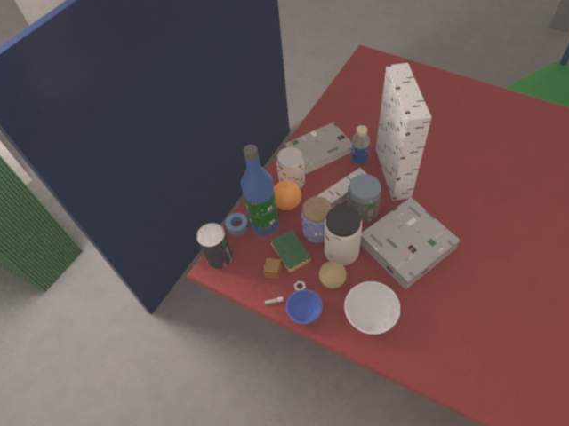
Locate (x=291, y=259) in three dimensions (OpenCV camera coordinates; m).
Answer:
(0.018, 0.118, 1.188)

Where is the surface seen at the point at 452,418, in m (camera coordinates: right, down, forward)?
(0.564, 0.689, 1.535)

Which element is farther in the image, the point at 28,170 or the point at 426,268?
the point at 28,170

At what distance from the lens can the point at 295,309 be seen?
1.133m

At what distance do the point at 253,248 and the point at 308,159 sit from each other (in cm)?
32.0

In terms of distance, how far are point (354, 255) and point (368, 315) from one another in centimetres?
15.2

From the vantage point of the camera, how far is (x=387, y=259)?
1.143m

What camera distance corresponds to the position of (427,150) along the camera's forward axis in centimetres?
139.1

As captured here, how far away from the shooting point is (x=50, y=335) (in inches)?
71.90

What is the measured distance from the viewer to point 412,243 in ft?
3.815

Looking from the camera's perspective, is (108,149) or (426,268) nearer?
(426,268)

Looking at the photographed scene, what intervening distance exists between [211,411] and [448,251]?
98.9 centimetres

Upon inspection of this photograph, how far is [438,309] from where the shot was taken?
1.106 metres

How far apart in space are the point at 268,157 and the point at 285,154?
0.955 m

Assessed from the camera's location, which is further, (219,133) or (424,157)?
(219,133)

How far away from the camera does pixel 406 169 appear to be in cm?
118.8

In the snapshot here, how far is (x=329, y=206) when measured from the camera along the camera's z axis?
3.830 feet
